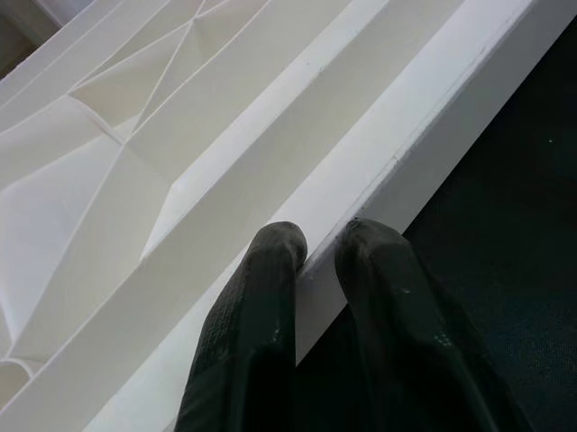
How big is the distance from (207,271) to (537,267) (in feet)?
0.345

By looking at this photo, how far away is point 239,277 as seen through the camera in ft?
0.236

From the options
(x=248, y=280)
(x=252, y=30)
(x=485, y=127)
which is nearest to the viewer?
(x=248, y=280)

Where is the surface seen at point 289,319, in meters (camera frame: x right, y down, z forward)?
(0.000, 0.019, 0.064)

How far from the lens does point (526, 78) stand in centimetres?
14.3

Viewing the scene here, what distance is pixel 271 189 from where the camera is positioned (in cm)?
13.4

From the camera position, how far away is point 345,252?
0.281 ft

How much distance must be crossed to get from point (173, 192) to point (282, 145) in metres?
0.065

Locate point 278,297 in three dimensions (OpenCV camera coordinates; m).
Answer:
(-0.002, 0.015, 0.066)

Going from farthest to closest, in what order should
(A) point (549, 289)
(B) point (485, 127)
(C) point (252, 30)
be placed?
(C) point (252, 30) > (B) point (485, 127) > (A) point (549, 289)

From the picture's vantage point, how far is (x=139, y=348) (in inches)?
4.67

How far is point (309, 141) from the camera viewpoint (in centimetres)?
14.1

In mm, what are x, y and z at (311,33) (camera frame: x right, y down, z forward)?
(10, -93, 189)

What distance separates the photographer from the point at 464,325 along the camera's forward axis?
5.9cm

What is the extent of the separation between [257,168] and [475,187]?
0.078 meters

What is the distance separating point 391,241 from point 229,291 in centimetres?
3.5

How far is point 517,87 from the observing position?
0.469 feet

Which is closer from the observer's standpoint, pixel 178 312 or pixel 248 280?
pixel 248 280

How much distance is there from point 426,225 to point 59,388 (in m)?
0.129

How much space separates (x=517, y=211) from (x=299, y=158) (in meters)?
0.077

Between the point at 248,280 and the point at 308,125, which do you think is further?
the point at 308,125

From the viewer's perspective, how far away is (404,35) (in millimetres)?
145
